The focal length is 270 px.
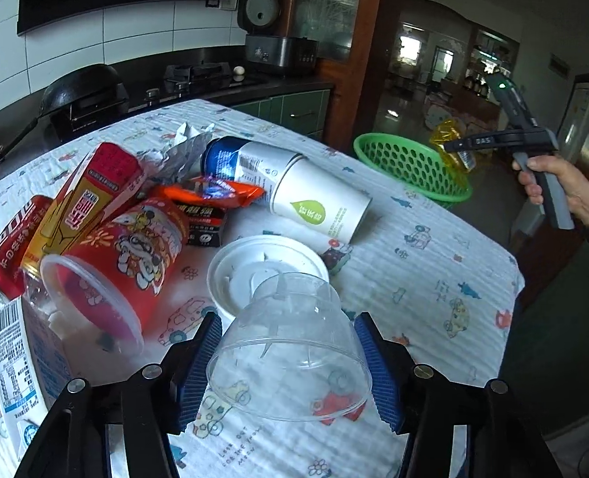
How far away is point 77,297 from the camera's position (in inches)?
6.39

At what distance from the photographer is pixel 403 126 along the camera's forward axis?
11.077 feet

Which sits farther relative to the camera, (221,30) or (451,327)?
(221,30)

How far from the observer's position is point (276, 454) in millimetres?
132

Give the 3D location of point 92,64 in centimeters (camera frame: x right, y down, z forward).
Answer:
(-77.8, -69.2, 68.2)

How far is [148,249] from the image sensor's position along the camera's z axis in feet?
0.547

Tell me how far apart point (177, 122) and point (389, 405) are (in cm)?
58.2

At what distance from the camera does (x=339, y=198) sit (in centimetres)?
24.9

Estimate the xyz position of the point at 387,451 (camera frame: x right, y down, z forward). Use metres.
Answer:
(0.064, 0.142, 0.136)

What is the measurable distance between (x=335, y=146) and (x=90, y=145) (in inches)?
45.25

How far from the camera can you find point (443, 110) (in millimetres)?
3246

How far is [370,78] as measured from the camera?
1.098m

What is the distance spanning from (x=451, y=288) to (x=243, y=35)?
4.957 feet

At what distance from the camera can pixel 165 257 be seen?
183 millimetres

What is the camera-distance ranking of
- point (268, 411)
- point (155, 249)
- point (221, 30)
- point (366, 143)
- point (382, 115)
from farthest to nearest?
point (382, 115) → point (221, 30) → point (366, 143) → point (155, 249) → point (268, 411)

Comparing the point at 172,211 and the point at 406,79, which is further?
the point at 406,79

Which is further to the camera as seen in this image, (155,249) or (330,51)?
(330,51)

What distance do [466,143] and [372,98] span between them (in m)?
1.099

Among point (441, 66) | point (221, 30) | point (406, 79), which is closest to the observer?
point (221, 30)

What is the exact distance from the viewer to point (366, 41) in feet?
3.094

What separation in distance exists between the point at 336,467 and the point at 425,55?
19.841ft

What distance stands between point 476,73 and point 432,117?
1.610 meters

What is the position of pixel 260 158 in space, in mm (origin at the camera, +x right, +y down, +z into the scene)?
(-34, -81, 267)
